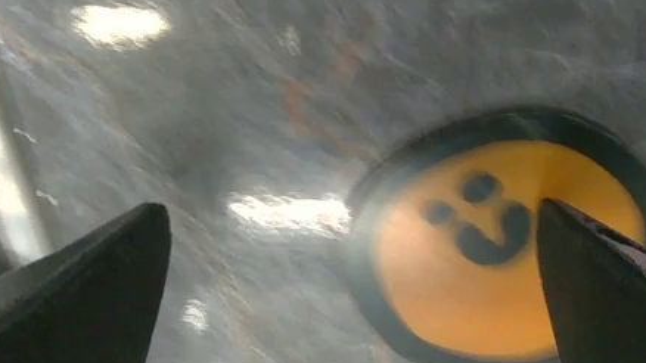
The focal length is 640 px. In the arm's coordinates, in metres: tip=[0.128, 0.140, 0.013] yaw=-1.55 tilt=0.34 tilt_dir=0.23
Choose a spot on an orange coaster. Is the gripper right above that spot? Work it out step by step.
Orange coaster: pixel (446, 202)
Spot straight below the gripper: (352, 198)
Offset right in the image: about 0.023 m
Offset up in the image: about 0.000 m
Image right, in the arm's axes = (cos(yaw), sin(yaw)) = (cos(-1.55), sin(-1.55)) = (0.021, -1.000)
Image up, in the arm's axes = (-sin(yaw), cos(yaw)) = (1.000, 0.021)
Move = offset right * image right + offset up * image up = 0.023 * (0.021, -1.000) + 0.000 * (1.000, 0.021) = (0.000, -0.023) m
Goal = tip + move = (0.128, 0.140) + (0.000, -0.023) = (0.128, 0.117) m
Length of the move = sqrt(0.000^2 + (-0.023)^2) = 0.023 m
Lined up (within 0.02 m)? 0.023 >= 0.02, so no
